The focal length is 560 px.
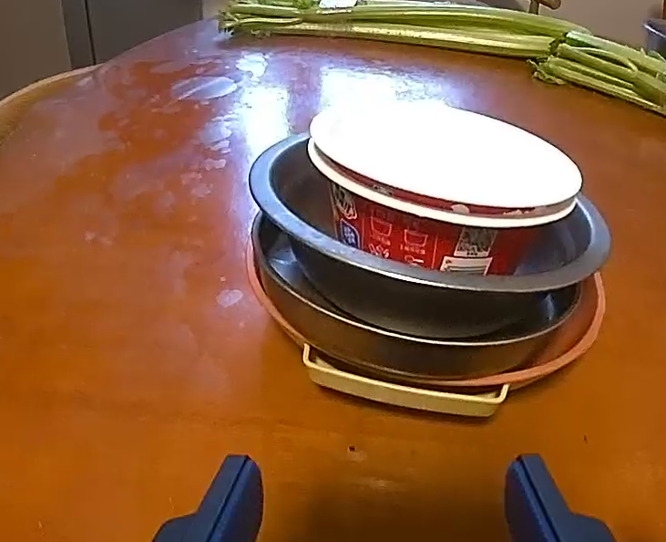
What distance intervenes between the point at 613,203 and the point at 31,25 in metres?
0.902

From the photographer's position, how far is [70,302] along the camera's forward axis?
10.52 inches

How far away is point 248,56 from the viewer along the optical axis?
0.549m

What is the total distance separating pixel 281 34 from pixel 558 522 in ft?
2.023

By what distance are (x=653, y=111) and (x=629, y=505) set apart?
452 millimetres

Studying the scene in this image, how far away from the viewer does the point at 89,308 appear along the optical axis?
26.4cm

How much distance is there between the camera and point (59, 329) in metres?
0.252

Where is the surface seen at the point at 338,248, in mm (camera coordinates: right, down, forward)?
(2, -7, 176)

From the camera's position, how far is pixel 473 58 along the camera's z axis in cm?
56.1

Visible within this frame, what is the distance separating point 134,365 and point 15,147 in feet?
0.957

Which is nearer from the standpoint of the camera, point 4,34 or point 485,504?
point 485,504

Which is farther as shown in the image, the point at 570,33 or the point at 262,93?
the point at 570,33

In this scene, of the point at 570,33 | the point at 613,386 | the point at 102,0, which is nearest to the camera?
the point at 613,386

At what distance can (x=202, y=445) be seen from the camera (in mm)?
205

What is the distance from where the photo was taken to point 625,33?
1287 millimetres

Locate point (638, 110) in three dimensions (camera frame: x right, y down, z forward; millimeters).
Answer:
(301, -168, 487)

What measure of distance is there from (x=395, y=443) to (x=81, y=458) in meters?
0.126

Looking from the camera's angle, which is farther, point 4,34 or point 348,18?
point 4,34

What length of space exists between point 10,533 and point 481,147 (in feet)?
0.788

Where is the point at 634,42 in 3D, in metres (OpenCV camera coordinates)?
(0.809, -0.655, 1.296)

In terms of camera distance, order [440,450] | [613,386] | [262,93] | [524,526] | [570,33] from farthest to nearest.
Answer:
[570,33] > [262,93] > [613,386] > [440,450] > [524,526]

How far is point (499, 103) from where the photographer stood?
0.465 metres

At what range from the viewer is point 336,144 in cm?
20.4
